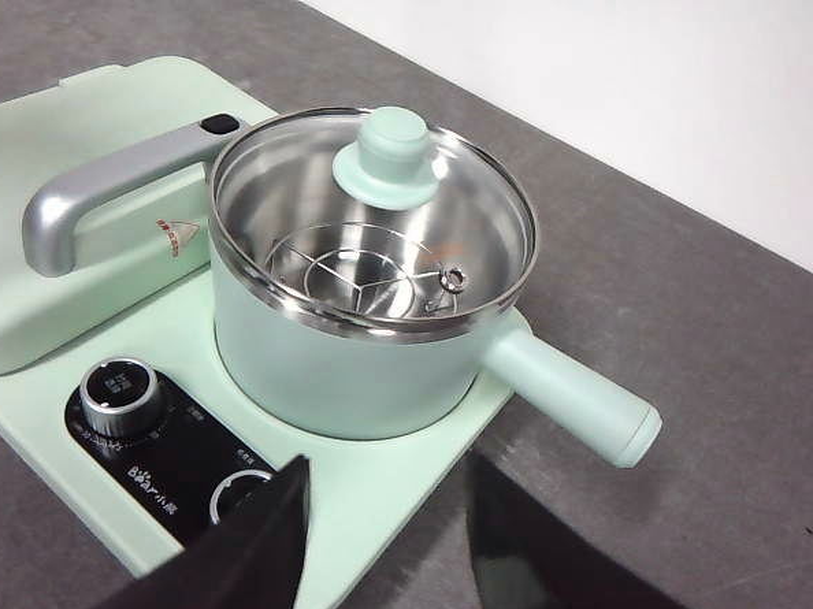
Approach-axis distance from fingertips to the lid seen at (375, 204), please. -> Approximately 16.7 cm.
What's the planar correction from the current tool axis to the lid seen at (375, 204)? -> Left by 0.5 cm / up by 2.4 cm.
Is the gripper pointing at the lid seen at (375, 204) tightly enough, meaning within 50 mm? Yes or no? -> yes
